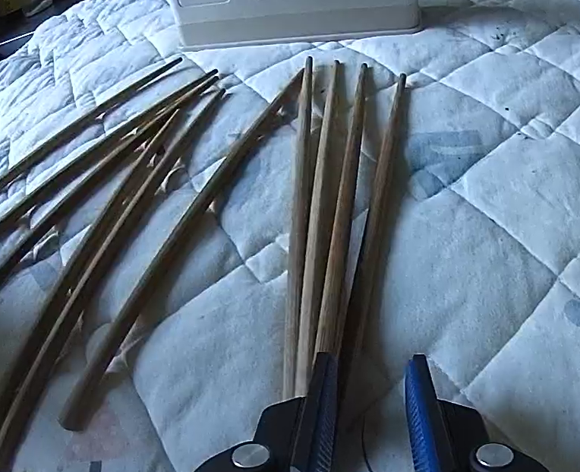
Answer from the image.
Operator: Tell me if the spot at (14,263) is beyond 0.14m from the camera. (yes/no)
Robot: yes
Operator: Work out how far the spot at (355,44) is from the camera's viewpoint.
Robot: About 30.9cm.
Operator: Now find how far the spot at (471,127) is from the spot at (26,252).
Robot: Straight line: 24.2cm.
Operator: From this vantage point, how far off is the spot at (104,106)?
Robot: It's about 30.3cm away.
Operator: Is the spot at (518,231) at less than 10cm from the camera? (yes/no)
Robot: no
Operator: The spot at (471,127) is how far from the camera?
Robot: I'd say 22.4cm.
